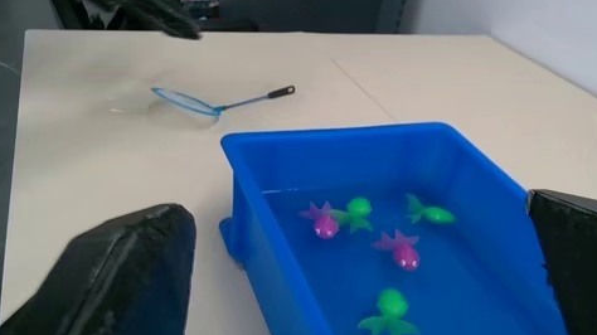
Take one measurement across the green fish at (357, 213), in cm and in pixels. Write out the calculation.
Actual span ≈ 3.0 cm
Edges: (333, 217), (371, 212)
Span in pixels = sqrt((371 - 333)^2 + (217 - 212)^2) = 38 px
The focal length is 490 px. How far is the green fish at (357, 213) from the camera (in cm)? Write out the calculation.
Distance = focal length * actual span / span in pixels = 490 * 3.0 / 38 = 38.7 cm
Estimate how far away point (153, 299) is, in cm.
7.3
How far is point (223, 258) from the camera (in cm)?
32.8
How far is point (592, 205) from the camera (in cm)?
7.9
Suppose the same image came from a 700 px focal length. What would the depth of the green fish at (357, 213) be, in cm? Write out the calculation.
Distance = focal length * actual span / span in pixels = 700 * 3.0 / 38 = 55.3 cm
